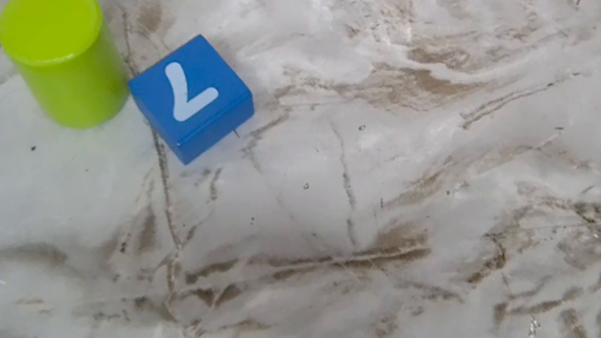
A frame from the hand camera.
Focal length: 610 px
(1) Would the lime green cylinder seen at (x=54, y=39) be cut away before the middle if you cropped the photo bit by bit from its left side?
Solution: yes
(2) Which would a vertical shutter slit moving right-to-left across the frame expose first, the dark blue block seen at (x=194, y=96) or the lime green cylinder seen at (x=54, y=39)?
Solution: the dark blue block
